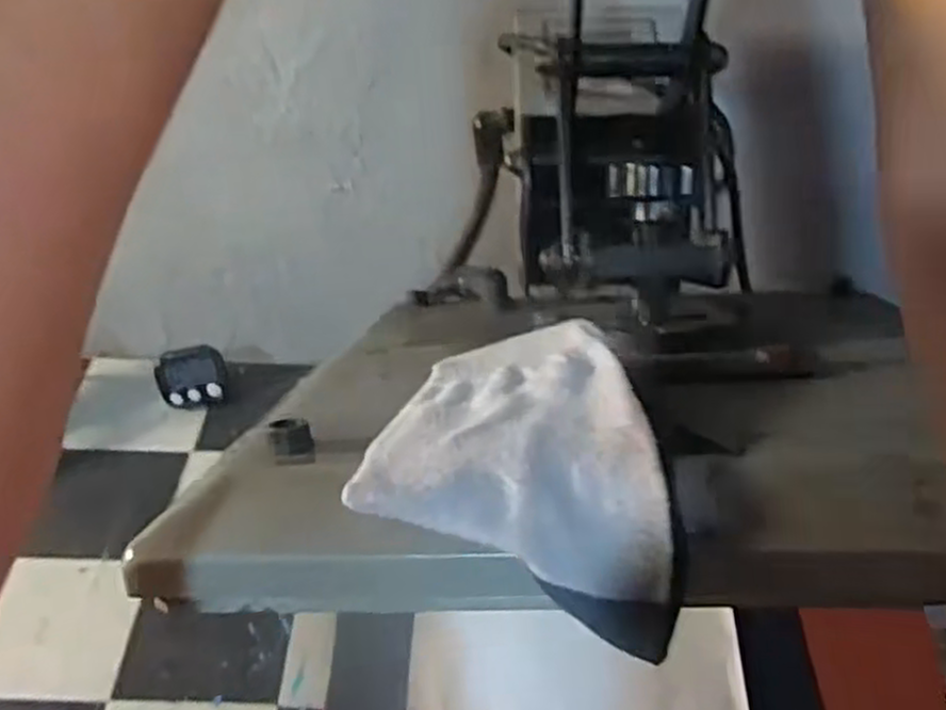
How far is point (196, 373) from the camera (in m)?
0.848
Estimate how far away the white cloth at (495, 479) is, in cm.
30.9
